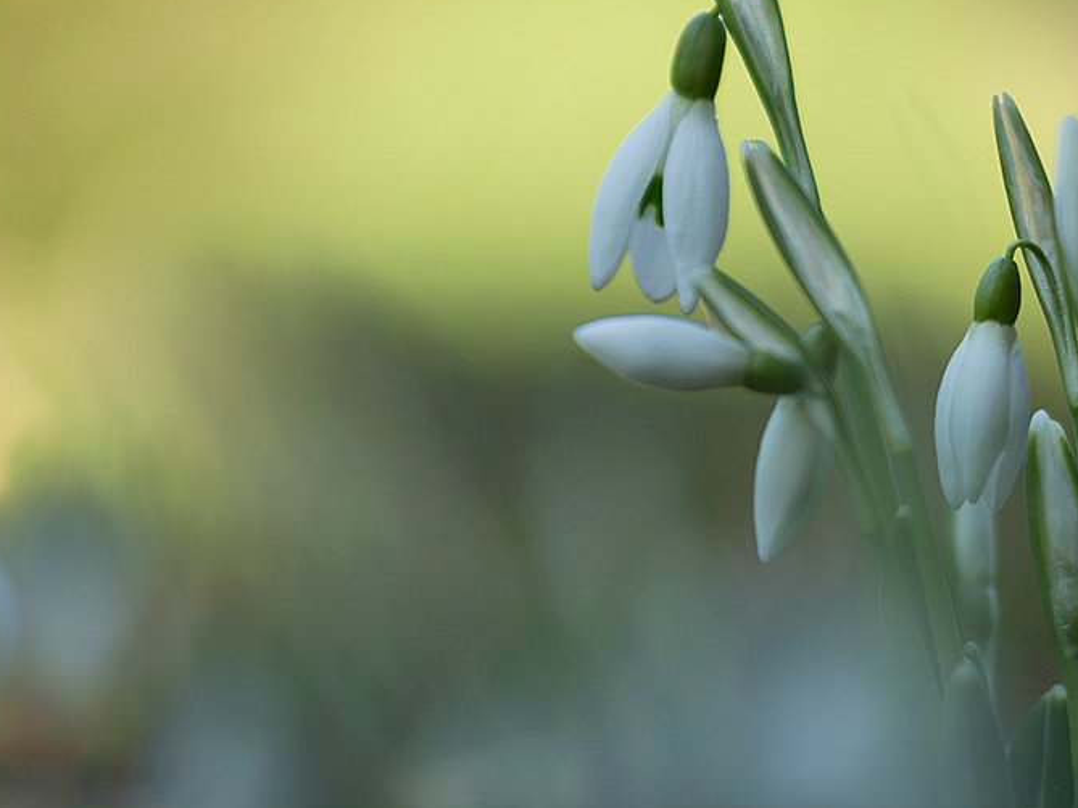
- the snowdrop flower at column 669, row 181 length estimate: 2.7 cm.
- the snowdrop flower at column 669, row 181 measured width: 1.2 cm.
